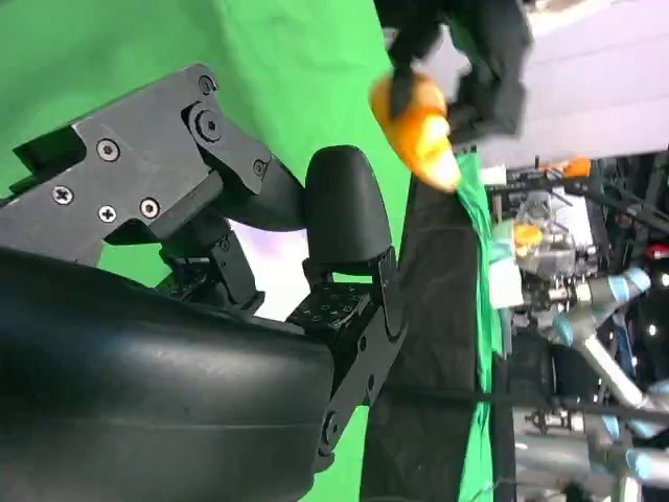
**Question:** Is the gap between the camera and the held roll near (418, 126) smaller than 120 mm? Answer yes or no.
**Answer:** No.

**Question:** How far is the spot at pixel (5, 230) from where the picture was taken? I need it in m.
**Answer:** 0.058 m or so.

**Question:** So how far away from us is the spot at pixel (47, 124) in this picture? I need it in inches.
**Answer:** 7.9 in from the camera.

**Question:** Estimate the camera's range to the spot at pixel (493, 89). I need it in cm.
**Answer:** I'd say 23.7 cm.

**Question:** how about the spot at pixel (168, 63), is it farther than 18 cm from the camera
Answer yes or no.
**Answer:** Yes.

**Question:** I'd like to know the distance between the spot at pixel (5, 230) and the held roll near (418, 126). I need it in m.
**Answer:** approx 0.213 m

